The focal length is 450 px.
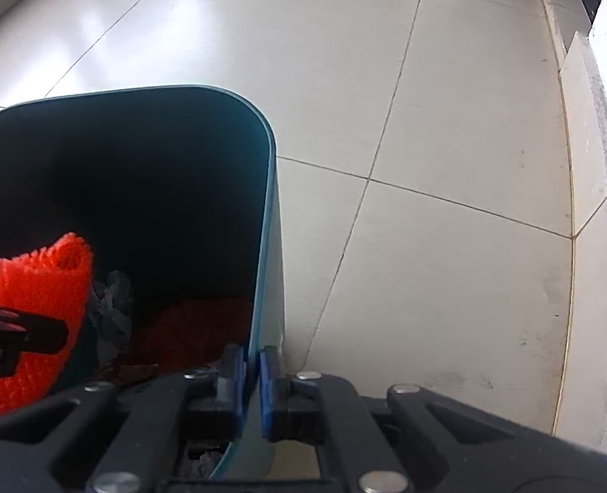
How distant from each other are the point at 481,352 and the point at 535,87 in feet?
1.525

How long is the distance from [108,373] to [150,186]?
0.669 feet

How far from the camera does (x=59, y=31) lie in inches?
30.84

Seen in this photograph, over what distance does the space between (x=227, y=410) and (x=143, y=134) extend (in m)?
0.175

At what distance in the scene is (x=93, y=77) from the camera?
0.683 m

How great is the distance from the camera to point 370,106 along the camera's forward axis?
614mm

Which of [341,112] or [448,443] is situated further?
[341,112]

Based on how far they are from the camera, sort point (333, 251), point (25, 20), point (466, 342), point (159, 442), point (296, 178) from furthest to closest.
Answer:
point (25, 20)
point (296, 178)
point (333, 251)
point (466, 342)
point (159, 442)

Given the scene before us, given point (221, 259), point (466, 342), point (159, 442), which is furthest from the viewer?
point (466, 342)

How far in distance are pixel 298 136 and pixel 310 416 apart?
0.531 m

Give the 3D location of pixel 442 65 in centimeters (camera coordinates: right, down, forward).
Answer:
(23.0, -29.0, 66.7)

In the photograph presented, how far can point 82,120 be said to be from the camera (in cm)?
21.4

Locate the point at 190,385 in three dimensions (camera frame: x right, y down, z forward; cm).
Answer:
(-2.4, 3.0, 9.3)

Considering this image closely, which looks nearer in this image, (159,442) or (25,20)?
(159,442)

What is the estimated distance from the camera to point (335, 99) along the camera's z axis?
62.5 centimetres

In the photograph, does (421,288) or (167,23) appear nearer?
(421,288)

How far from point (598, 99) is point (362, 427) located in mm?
615

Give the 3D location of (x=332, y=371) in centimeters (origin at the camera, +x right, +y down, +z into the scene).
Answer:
(2.9, 12.2, 43.1)

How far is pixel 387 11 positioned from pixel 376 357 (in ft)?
2.079

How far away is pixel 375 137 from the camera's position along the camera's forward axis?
1.918 feet

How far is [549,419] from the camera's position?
393mm

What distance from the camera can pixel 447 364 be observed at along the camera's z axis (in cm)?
43.0

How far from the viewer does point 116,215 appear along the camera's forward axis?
0.282 m
